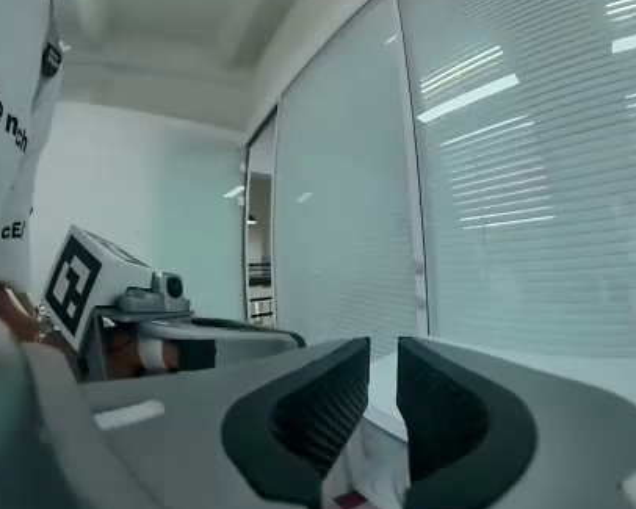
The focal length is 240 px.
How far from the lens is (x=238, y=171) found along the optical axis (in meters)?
2.697

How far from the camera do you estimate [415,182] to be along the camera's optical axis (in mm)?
623

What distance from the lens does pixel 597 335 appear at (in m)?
0.254

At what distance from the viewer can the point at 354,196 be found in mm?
913

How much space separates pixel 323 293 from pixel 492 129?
3.165 feet

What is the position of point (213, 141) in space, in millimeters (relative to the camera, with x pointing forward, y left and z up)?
(2550, 1235, 1223)

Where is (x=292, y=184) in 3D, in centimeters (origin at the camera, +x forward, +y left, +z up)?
(148.0, 17.2, 43.6)

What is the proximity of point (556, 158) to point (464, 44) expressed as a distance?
0.477 meters

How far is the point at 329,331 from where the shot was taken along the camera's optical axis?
1.111m

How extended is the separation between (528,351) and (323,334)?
35.87 inches

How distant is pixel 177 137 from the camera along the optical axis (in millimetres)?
2366

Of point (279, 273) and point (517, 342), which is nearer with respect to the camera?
point (517, 342)

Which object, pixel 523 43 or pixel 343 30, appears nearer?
pixel 523 43

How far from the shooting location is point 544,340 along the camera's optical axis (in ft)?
1.167

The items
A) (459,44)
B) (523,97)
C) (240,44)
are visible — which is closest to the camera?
(523,97)

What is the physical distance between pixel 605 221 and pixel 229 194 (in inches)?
115.49

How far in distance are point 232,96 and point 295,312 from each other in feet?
8.998

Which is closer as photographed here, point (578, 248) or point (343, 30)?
point (578, 248)

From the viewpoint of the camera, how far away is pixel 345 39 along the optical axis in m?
0.997

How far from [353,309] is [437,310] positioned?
1.287ft

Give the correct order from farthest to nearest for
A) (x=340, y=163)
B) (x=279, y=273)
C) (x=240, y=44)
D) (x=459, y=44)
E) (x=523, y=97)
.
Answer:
1. (x=240, y=44)
2. (x=279, y=273)
3. (x=340, y=163)
4. (x=459, y=44)
5. (x=523, y=97)

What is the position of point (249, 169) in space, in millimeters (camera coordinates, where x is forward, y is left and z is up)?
(2729, 823, 958)

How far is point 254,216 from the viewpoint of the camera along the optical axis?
9.069 feet
